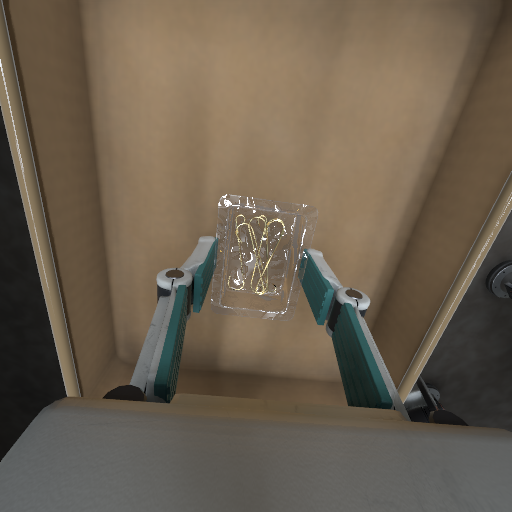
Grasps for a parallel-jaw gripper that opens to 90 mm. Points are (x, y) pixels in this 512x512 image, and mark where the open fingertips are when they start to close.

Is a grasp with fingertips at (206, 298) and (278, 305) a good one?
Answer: No

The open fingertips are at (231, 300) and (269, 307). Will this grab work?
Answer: No

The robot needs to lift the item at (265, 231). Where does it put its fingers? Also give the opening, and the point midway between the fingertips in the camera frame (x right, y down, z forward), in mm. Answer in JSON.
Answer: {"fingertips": [[238, 246], [281, 252]], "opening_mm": 36, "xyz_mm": [3, -5, 210]}

